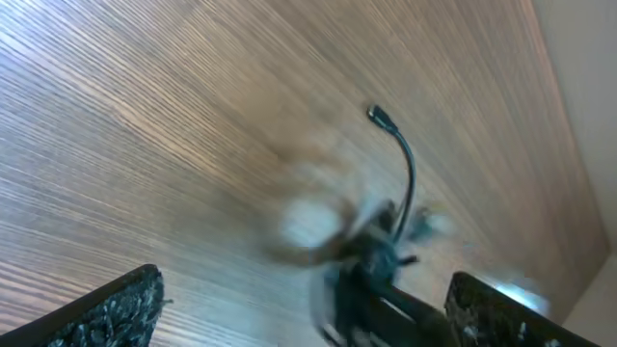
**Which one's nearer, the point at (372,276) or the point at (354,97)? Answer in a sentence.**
Between the point at (372,276) and the point at (354,97), the lens is nearest to the point at (372,276).

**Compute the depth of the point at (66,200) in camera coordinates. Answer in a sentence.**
The camera sees the point at (66,200) at a depth of 21.6 centimeters.

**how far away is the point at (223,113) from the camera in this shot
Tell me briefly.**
The depth of the point at (223,113) is 24.8 centimeters.

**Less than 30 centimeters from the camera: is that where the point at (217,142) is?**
Yes

